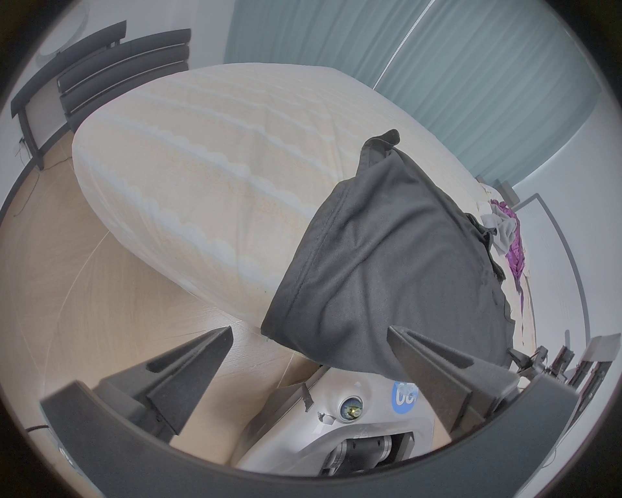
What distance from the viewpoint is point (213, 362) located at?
0.07 metres

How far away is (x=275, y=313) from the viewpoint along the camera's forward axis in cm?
12.8

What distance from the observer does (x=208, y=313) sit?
17.24 inches

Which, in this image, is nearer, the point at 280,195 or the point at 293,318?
the point at 293,318

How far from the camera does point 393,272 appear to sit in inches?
6.25

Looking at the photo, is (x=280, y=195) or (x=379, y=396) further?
(x=379, y=396)

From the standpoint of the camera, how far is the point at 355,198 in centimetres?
17.6

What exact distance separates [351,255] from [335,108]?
1.257ft

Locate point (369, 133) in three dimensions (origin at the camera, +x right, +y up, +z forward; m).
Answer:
(0.133, 0.259, 0.321)

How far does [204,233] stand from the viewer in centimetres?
12.3

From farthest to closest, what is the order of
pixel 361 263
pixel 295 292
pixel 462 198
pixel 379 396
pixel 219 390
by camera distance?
pixel 462 198 > pixel 219 390 > pixel 379 396 > pixel 361 263 > pixel 295 292

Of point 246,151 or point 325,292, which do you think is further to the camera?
point 246,151

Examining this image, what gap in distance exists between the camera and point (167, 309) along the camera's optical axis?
1.287 feet

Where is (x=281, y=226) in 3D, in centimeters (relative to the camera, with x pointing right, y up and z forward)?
(-2.5, 1.9, 14.6)

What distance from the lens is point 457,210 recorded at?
32.8 cm

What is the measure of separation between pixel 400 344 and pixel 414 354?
1.3 centimetres

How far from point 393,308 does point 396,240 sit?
0.255ft

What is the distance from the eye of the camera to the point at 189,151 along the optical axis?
137mm

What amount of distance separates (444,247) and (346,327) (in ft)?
0.69

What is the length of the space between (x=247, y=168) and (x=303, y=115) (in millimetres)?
185

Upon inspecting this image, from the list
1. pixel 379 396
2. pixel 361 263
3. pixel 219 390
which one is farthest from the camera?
pixel 219 390

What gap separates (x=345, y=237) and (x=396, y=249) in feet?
0.22

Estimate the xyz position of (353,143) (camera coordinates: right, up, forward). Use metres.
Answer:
(0.075, 0.184, 0.262)
